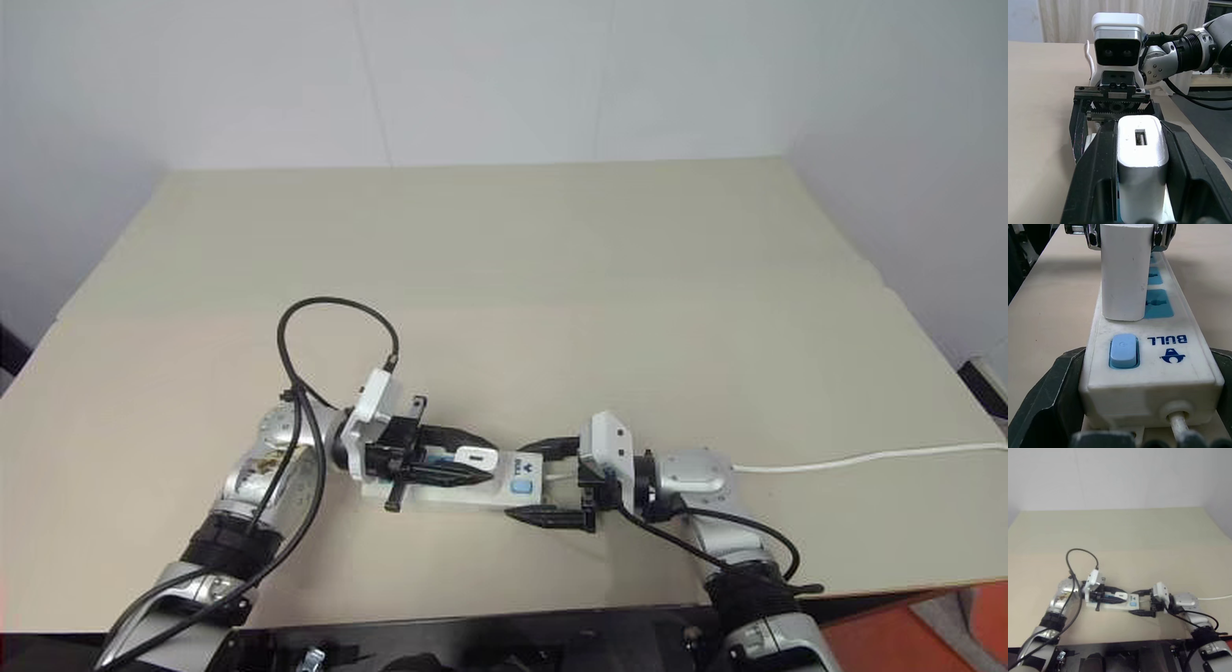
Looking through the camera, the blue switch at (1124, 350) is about 3 in away.
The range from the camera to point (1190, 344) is 3 in.
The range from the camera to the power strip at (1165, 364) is 3 in.
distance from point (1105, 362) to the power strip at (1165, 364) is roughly 1 in
